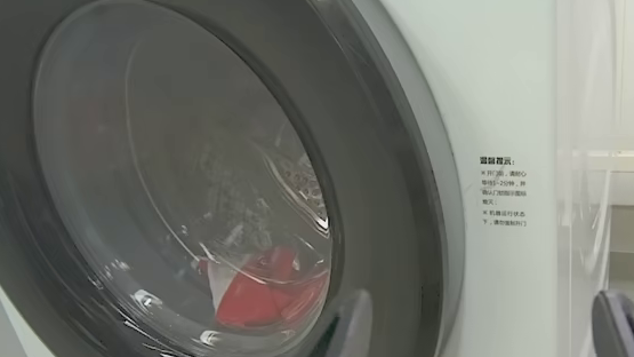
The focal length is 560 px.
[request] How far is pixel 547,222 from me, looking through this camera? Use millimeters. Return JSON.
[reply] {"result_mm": 335}
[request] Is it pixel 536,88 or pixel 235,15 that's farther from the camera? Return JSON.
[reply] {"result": "pixel 235,15"}
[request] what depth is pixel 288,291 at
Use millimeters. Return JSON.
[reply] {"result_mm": 564}
